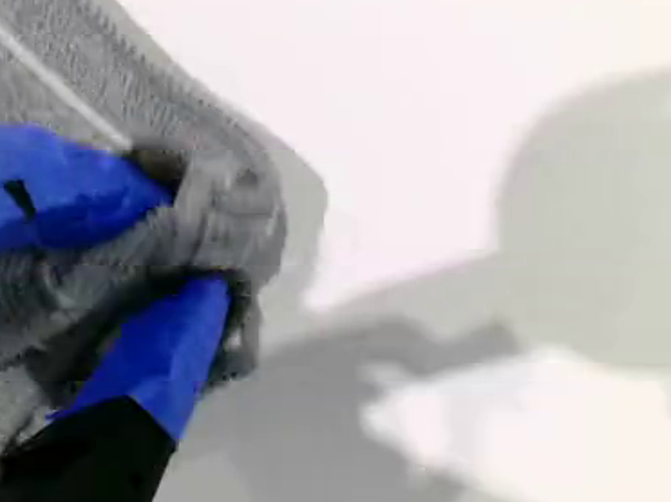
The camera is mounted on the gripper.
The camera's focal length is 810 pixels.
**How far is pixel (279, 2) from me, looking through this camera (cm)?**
13.0 cm

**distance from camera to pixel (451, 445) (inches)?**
6.0 in

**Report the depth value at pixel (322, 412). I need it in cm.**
15.5 cm

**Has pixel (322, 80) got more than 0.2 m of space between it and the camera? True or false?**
false

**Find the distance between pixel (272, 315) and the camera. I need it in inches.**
5.9 in

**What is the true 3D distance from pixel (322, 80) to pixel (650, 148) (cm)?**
5.2 cm

